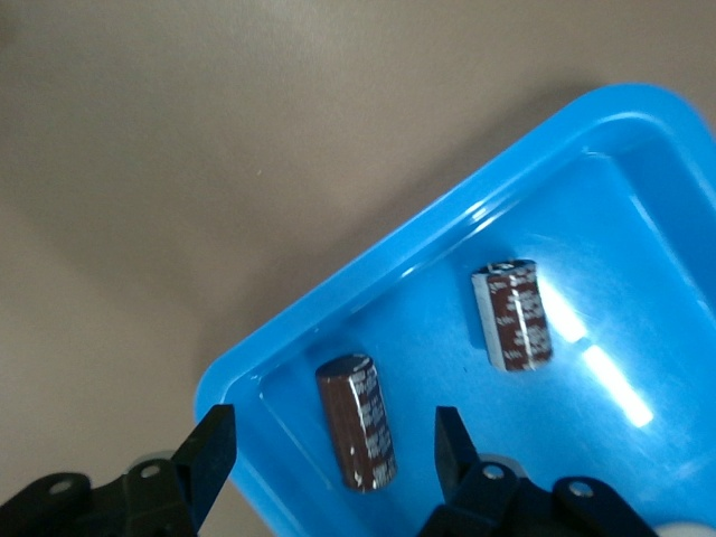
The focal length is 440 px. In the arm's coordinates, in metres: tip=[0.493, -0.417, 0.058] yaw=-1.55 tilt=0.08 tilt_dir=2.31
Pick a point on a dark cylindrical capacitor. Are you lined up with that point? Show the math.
Dark cylindrical capacitor: pixel (349, 386)
Spot straight below the gripper: (344, 394)
Error right in the picture ≈ 0.002 m
Error up in the picture ≈ 0.004 m
Picture right, in the arm's axes = (cos(yaw), sin(yaw)) = (cos(-1.55), sin(-1.55)) = (0.021, -1.000)
Picture up, in the arm's axes = (-sin(yaw), cos(yaw)) = (1.000, 0.021)
Move = error right · picture right + error up · picture up = 0.002 · (0.021, -1.000) + 0.004 · (1.000, 0.021) = (0.004, -0.002) m
Target = tip + move = (0.493, -0.417) + (0.004, -0.002) = (0.497, -0.419) m
Distance to move = √(0.004² + (-0.002)²) = 0.004 m
Lined up (within 0.02 m)? 0.004 < 0.02, so yes
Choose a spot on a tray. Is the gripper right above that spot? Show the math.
Tray: pixel (602, 196)
Spot straight below the gripper: (344, 394)
Error right in the picture ≈ 0.123 m
Error up in the picture ≈ 0.090 m
Picture right, in the arm's axes = (cos(yaw), sin(yaw)) = (cos(-1.55), sin(-1.55)) = (0.021, -1.000)
Picture up, in the arm's axes = (-sin(yaw), cos(yaw)) = (1.000, 0.021)
Move = error right · picture right + error up · picture up = 0.123 · (0.021, -1.000) + 0.090 · (1.000, 0.021) = (0.093, -0.121) m
Target = tip + move = (0.493, -0.417) + (0.093, -0.121) = (0.586, -0.538) m
Distance to move = √(0.093² + (-0.121)²) = 0.153 m
Lined up (within 0.02 m)? 0.153 ≥ 0.02, so no
